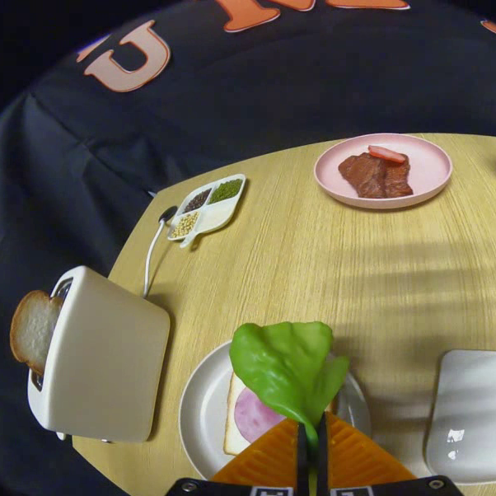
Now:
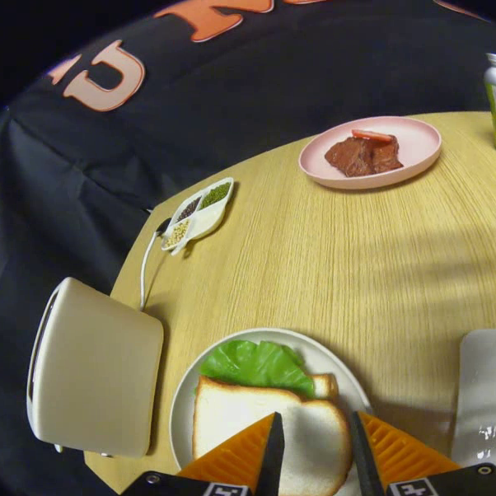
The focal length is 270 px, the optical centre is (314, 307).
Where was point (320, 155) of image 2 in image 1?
[334, 166]
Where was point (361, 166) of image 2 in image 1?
[374, 187]
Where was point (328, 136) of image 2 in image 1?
[343, 147]
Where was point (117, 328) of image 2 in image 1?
[128, 317]
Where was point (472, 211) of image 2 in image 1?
[467, 241]
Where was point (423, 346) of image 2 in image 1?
[409, 357]
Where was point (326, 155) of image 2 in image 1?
[340, 167]
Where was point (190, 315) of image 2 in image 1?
[198, 309]
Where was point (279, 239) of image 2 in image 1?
[289, 246]
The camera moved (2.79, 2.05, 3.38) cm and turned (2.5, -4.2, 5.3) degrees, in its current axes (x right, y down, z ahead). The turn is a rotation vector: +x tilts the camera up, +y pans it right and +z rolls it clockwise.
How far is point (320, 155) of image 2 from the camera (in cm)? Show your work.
Match in image 1: (334, 166)
Lens distortion: too large to triangulate
Depth ≈ 36.0 cm
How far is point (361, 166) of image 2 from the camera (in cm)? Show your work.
Match in image 1: (374, 187)
Lens distortion: too large to triangulate
Depth ≈ 27.5 cm
